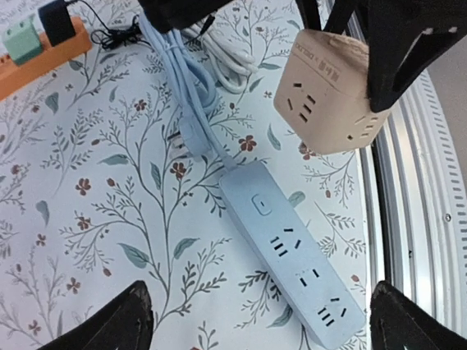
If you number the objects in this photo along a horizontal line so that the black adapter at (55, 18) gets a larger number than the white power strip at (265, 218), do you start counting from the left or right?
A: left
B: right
B
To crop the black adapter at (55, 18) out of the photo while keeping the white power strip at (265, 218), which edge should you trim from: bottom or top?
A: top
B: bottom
A
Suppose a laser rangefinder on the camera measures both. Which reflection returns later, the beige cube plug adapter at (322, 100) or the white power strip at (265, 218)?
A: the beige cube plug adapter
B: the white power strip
B
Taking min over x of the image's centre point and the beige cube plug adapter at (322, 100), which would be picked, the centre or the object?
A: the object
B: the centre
B
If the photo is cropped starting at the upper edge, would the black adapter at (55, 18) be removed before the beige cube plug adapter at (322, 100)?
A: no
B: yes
B
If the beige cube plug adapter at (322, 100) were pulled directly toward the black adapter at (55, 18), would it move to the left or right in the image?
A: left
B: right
A
